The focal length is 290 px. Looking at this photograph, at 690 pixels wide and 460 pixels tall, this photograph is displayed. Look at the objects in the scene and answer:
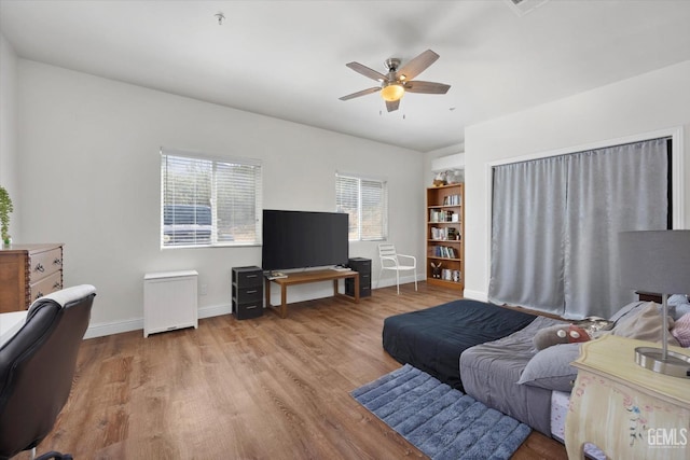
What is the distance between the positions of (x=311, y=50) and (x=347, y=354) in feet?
9.66

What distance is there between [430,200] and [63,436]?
6.23 meters

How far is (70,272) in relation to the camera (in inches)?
122

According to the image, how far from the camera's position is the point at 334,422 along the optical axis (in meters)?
1.82

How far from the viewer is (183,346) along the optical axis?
2.99m

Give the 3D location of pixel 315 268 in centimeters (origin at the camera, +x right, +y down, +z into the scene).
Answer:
(-50, 66, 483)

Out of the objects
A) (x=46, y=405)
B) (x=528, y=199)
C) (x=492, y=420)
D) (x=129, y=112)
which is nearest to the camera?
(x=46, y=405)

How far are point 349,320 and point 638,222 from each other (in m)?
3.56

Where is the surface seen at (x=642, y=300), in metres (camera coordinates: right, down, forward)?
(3.08, 0.73, 2.96)

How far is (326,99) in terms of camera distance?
3.75m

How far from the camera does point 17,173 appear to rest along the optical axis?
2.84 m

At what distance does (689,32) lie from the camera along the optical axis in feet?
8.01

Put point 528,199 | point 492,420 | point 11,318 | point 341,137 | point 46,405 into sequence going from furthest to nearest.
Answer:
point 341,137 → point 528,199 → point 492,420 → point 11,318 → point 46,405

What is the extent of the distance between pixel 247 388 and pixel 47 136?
130 inches

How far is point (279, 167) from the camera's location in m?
4.45

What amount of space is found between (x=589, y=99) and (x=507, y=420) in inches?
151

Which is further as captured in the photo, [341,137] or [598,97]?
[341,137]

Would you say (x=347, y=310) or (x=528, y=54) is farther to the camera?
(x=347, y=310)

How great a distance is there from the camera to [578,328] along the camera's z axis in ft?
6.72

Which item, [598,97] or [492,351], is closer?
[492,351]

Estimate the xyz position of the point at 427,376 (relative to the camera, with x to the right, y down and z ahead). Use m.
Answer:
(0.68, 1.20, 2.34)

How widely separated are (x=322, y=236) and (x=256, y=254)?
107cm

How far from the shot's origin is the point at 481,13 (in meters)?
2.20
